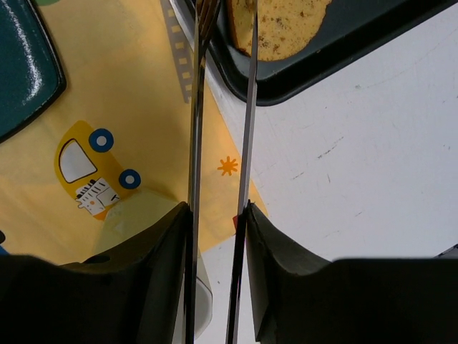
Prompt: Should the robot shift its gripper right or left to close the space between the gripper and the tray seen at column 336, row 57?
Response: Right.

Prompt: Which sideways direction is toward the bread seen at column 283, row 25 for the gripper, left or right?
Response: Right.

